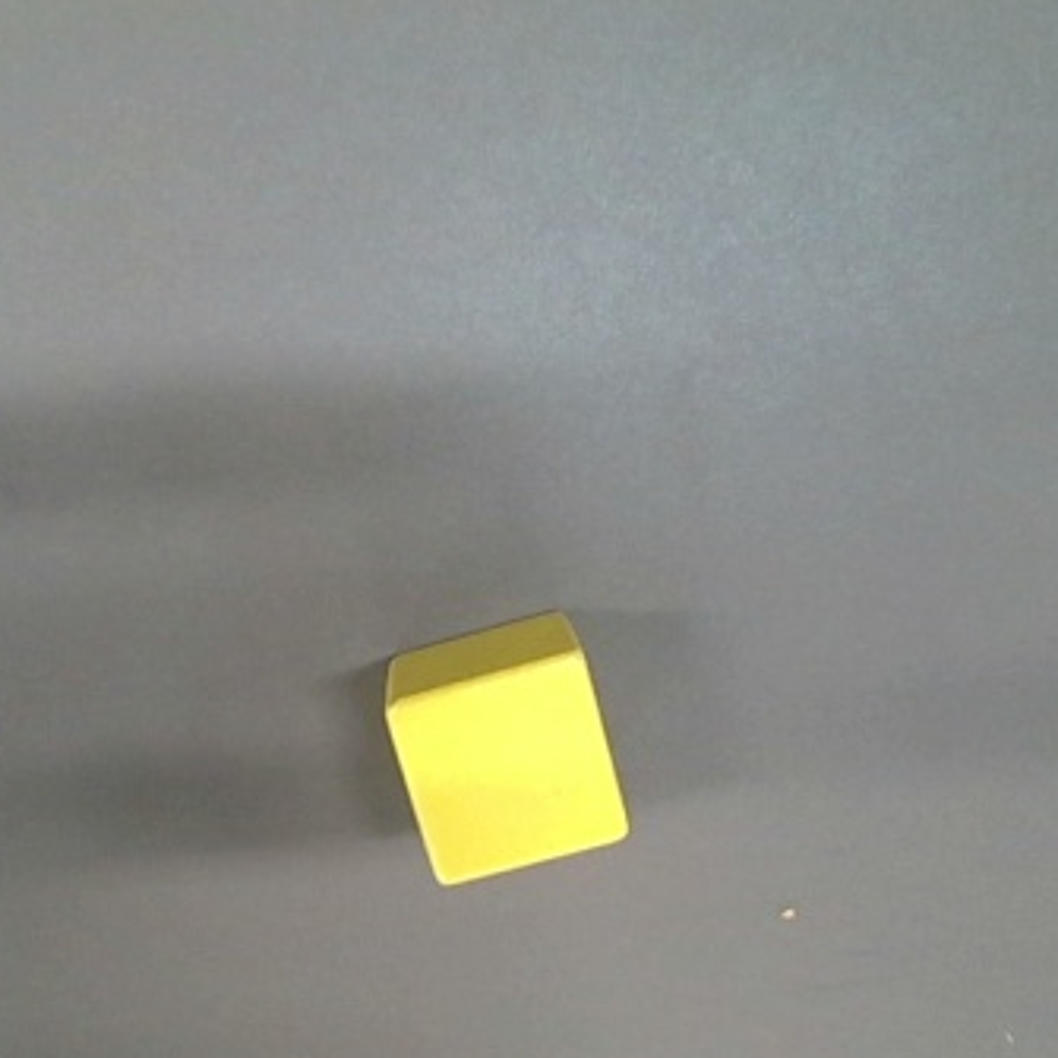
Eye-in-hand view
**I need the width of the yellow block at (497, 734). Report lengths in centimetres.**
5 cm

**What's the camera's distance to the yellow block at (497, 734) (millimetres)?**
289 mm

